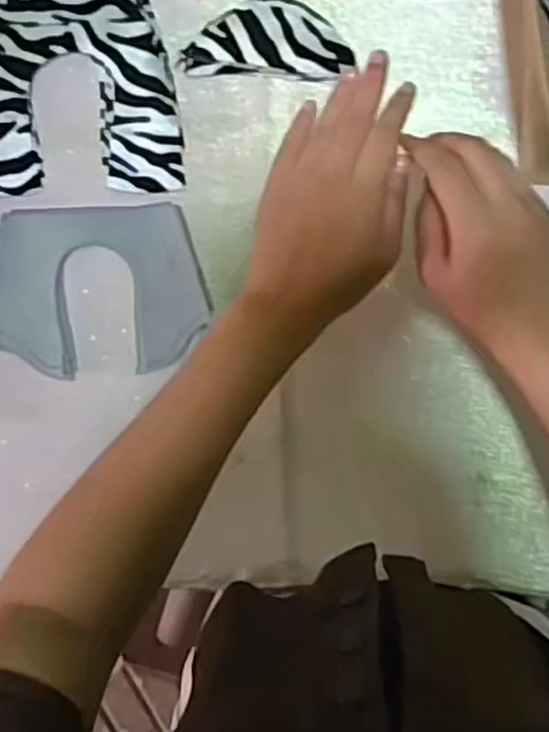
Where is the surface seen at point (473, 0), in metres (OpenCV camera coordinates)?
(0.139, -0.256, 0.522)

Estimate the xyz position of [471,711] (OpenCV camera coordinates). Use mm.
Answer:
(72, 125, 298)

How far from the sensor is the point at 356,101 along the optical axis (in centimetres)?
42.6

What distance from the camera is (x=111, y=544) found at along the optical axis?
0.396 meters

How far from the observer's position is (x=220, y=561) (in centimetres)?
57.9

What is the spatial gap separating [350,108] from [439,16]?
0.162 m

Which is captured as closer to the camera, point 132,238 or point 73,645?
point 73,645

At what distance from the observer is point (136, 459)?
0.401 m

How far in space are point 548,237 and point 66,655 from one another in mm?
314

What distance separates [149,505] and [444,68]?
0.355 meters

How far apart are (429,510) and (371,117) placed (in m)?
0.288

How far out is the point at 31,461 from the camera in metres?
0.592

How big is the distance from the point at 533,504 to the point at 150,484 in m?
0.289

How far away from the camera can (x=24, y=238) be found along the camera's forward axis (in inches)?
22.23

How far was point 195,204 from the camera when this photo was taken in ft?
1.815

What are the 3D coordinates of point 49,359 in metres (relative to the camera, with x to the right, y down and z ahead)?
(-0.160, -0.006, 0.575)

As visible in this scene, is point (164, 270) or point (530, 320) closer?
point (530, 320)

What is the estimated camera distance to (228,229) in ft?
1.816

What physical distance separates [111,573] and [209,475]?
66 mm

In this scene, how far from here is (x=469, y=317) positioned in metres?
0.412

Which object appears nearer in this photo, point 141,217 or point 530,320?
point 530,320
